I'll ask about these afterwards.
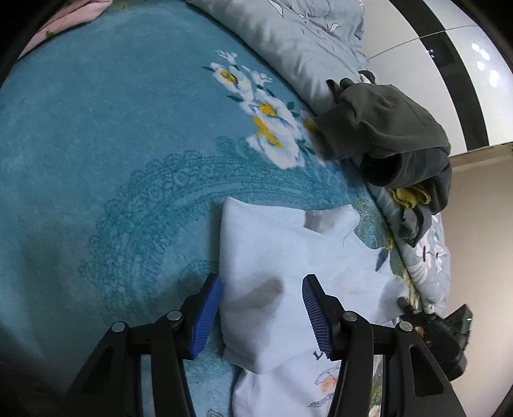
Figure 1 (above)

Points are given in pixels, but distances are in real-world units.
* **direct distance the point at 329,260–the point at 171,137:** 7.6 inches
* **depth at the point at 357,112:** 7.9 inches
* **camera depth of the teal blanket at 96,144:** 3.9 inches
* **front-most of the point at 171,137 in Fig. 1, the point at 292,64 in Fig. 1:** The point at 171,137 in Fig. 1
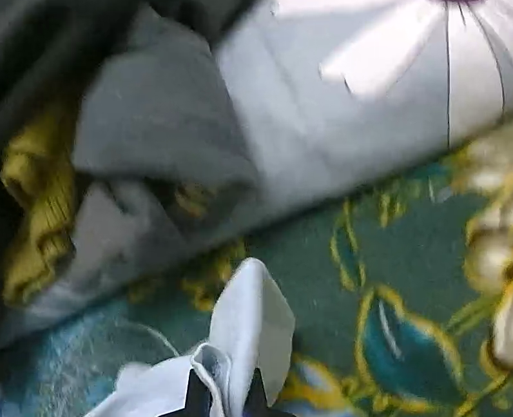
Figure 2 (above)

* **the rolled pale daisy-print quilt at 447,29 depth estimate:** 6.4 inches
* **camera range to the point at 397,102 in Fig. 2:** 6.7 inches
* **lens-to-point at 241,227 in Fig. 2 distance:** 8.1 inches
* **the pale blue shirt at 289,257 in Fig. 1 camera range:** 6.4 inches
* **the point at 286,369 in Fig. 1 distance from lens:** 5.8 inches
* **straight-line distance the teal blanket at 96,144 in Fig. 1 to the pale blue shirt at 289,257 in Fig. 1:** 7.1 inches
